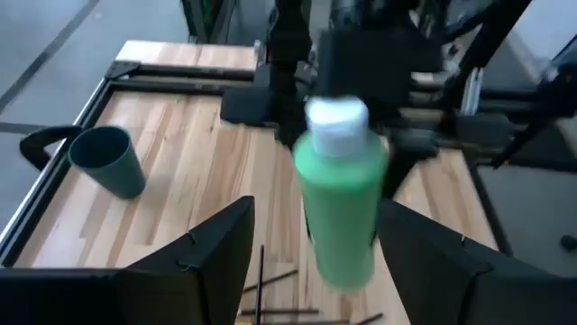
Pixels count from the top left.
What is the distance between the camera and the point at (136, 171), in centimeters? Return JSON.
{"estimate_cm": 45.2}

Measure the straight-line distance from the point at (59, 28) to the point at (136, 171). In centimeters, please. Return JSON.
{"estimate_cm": 257.8}

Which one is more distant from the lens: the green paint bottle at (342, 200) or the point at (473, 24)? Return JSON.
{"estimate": "point at (473, 24)"}

